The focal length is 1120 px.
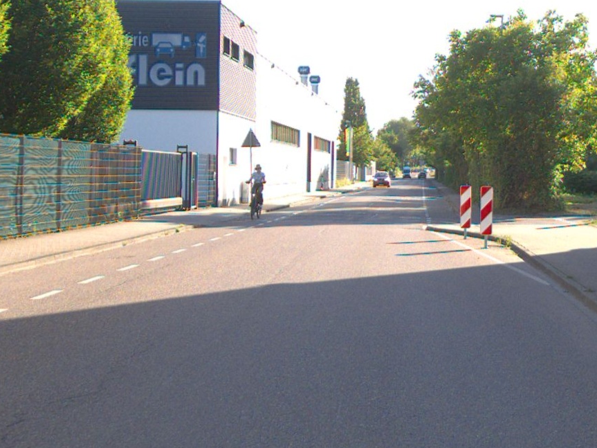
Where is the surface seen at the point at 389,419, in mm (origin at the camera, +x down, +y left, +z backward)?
(1206, -587, -7278)

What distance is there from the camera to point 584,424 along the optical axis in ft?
23.1

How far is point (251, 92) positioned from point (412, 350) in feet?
151

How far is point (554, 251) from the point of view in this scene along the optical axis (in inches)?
849

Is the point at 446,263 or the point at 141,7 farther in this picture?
the point at 141,7

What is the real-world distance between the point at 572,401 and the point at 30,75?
815 inches

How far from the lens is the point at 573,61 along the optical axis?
162 ft

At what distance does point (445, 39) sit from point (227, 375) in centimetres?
4150

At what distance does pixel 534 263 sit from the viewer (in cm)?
2024

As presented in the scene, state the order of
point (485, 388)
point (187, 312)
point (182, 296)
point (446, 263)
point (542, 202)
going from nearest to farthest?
point (485, 388) < point (187, 312) < point (182, 296) < point (446, 263) < point (542, 202)

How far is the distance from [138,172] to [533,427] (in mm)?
27752

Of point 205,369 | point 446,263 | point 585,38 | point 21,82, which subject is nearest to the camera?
point 205,369

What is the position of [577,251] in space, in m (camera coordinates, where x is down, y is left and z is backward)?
(0.53, -5.40, -21.38)

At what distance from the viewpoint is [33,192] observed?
82.1 ft

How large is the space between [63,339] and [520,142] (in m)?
38.0

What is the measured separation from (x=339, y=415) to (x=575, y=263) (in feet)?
40.9

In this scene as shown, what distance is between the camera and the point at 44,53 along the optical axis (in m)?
25.3

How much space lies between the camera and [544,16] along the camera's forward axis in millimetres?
49925

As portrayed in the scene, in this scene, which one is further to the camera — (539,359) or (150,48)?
(150,48)

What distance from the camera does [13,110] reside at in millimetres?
26024

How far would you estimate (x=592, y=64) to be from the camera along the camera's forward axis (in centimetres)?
4921

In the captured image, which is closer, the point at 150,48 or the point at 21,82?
the point at 21,82

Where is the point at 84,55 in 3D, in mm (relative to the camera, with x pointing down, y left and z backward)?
(-3686, 4894, -25952)
